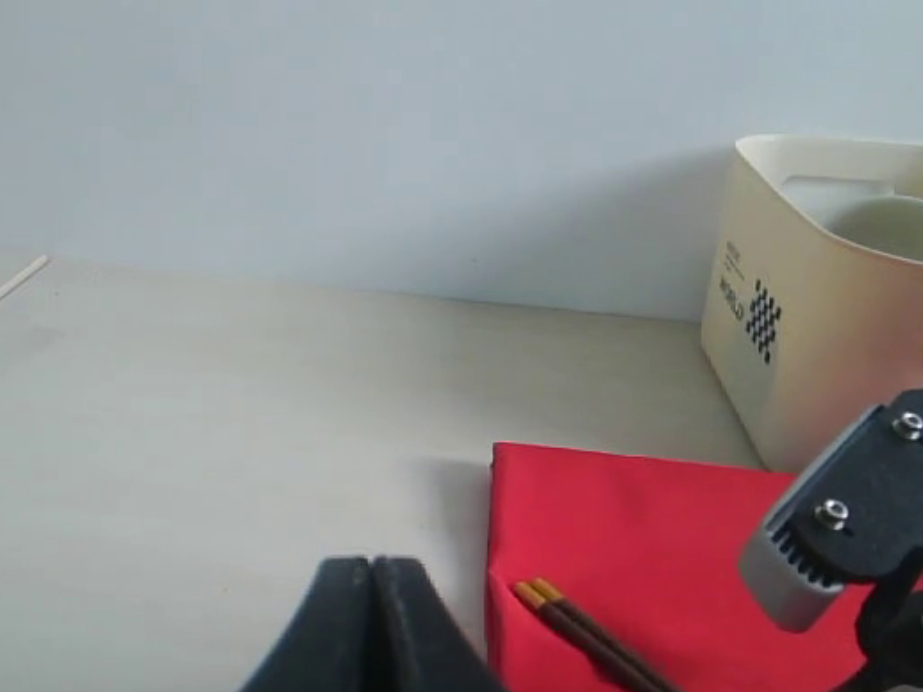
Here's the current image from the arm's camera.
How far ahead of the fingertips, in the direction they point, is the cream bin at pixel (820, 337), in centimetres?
Approximately 31.8 cm.
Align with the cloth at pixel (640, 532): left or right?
Should be right.
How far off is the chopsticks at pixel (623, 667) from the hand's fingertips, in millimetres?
It's 262 mm.
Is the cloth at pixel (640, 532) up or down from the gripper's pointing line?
To aim directly at the cloth at pixel (640, 532), the end effector must shift, in its own frame, down.
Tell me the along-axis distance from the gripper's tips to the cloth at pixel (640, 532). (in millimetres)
About 269 mm.
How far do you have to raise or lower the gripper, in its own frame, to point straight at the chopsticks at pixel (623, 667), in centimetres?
You'd move 15.4 cm down.
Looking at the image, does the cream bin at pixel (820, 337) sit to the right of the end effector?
yes
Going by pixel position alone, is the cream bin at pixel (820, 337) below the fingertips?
No.
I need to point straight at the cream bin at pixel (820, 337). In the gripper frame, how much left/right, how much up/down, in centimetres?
Move the gripper 22.1 cm right and 5.9 cm down.
